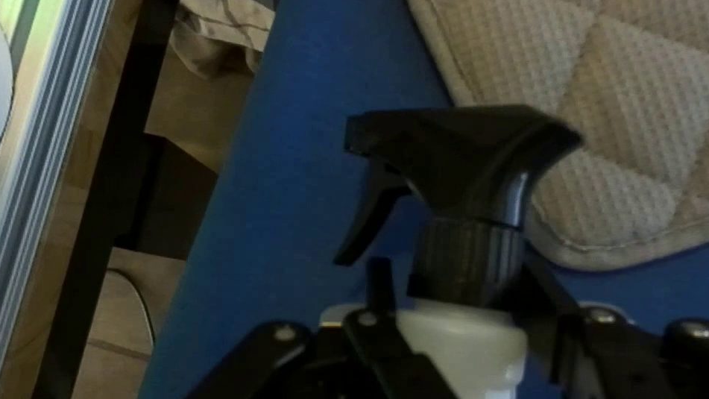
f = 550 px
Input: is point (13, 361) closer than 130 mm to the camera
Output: No
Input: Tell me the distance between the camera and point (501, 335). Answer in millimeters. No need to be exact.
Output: 135
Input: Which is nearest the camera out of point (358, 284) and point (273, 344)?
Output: point (273, 344)
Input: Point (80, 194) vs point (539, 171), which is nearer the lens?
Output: point (539, 171)
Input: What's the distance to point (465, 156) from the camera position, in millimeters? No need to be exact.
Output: 147
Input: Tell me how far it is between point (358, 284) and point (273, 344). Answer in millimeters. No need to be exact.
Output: 90
